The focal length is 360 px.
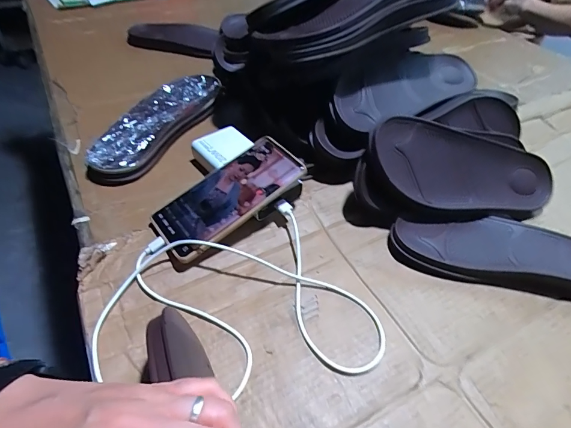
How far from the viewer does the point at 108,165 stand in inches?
16.87

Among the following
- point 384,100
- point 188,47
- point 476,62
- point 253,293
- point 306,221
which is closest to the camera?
point 253,293

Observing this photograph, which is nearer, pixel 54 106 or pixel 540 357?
pixel 540 357

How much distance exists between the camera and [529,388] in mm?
307

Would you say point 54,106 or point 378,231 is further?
point 54,106

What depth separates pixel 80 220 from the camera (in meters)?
0.396

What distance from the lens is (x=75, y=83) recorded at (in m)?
0.969

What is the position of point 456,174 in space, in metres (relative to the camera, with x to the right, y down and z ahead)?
(0.199, -0.046, 0.417)

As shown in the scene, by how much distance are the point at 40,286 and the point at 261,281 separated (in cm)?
132.8

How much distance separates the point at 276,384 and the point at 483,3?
1.001 m

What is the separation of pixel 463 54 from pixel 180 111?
24.27 inches

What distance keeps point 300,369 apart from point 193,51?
24.24 inches

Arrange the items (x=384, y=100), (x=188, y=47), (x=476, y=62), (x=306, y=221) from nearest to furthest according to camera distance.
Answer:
(x=306, y=221) → (x=384, y=100) → (x=188, y=47) → (x=476, y=62)

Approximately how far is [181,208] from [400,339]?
255 millimetres

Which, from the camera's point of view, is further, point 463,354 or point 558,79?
point 558,79

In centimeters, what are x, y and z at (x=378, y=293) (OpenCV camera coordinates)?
(9.4, 8.1, 36.4)

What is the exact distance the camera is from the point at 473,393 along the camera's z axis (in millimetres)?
300

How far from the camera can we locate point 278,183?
15.19 inches

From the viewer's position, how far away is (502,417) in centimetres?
28.8

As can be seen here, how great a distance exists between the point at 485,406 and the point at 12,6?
2235 mm

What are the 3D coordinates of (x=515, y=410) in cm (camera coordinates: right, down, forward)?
(18.8, 16.0, 29.3)

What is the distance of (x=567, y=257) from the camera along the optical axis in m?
0.394

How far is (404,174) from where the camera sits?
0.398 metres
